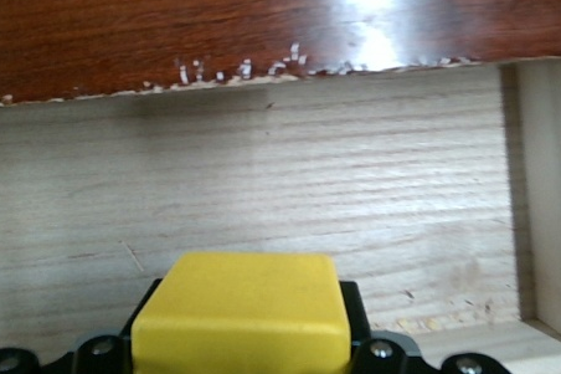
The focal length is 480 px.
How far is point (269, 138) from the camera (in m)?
0.240
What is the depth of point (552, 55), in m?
0.157
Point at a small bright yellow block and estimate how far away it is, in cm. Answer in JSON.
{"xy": [241, 336], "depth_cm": 10.9}
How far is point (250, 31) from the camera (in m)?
0.154
